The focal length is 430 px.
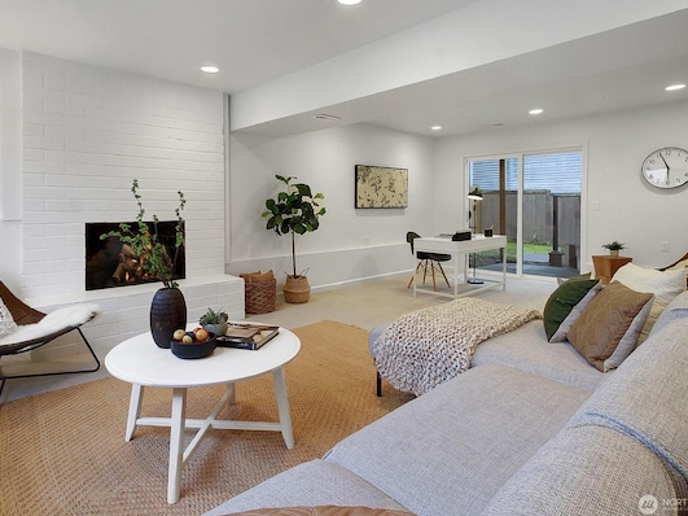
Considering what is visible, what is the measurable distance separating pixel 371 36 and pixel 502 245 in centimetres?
373

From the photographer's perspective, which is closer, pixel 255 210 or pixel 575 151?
pixel 255 210

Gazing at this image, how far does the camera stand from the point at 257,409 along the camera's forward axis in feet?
8.27

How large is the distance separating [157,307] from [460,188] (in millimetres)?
6445

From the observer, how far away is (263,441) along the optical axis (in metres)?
2.18

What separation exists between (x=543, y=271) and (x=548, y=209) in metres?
0.96

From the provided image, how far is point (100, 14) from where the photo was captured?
8.83 feet

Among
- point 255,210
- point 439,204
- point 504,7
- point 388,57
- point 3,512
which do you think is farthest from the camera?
point 439,204

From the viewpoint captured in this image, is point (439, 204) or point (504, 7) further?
point (439, 204)

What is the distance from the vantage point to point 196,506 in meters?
1.70

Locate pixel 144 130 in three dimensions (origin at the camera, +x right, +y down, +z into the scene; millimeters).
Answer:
(-1922, -1229, 4005)

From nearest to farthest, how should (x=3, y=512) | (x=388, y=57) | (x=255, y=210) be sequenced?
(x=3, y=512)
(x=388, y=57)
(x=255, y=210)

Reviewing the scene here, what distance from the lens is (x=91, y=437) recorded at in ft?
7.12

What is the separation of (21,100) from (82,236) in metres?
1.19

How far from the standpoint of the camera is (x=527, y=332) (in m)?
2.48

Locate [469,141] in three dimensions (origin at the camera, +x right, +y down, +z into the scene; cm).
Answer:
(211, -197, 737)

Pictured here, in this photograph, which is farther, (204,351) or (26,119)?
(26,119)

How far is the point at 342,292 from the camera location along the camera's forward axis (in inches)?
235

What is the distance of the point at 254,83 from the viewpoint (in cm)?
423

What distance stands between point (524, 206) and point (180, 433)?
6.47m

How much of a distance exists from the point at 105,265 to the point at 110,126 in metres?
1.27

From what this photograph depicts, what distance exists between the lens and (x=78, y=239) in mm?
3669

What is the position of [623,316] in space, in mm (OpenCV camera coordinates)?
(1255, 264, 2014)
